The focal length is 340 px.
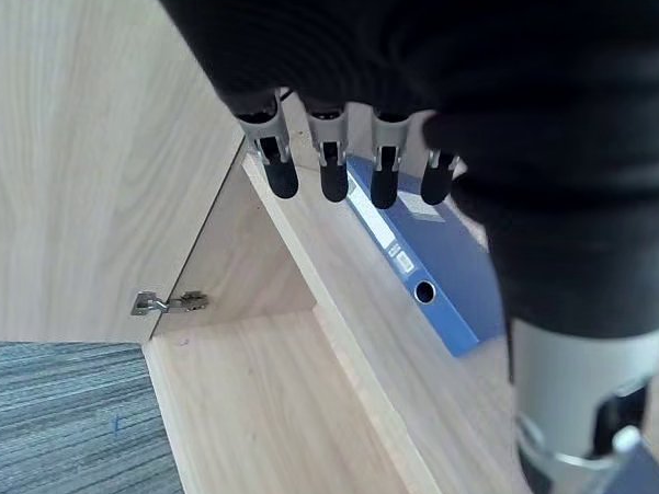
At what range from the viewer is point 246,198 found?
0.41 meters

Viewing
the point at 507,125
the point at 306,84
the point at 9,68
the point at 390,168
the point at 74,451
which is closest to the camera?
the point at 507,125

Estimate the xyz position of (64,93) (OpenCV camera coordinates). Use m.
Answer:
(-0.188, -0.108, 0.261)

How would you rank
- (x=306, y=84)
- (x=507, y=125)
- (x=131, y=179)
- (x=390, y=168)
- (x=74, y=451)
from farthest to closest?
(x=74, y=451), (x=131, y=179), (x=390, y=168), (x=306, y=84), (x=507, y=125)

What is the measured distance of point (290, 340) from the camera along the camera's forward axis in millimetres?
601

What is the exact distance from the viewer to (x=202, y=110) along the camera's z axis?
308mm

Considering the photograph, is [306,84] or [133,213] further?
[133,213]

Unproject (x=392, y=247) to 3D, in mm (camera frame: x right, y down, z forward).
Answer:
(57, 0, 311)

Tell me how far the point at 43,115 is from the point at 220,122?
126mm

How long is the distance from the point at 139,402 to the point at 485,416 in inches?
18.11

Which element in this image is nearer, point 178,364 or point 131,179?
point 131,179

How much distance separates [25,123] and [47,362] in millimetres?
352

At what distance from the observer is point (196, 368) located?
0.50 meters

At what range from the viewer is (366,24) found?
0.06 meters

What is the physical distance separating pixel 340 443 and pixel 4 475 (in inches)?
15.76

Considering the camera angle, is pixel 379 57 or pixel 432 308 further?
pixel 432 308

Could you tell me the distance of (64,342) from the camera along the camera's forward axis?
45.2cm

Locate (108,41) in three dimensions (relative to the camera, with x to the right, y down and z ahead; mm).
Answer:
(-148, -138, 248)

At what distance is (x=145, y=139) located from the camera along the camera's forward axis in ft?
1.01

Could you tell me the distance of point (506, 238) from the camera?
0.198ft

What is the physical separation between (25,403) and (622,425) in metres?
0.58

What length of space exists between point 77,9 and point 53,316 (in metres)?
0.34

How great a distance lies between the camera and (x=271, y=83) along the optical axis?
82mm
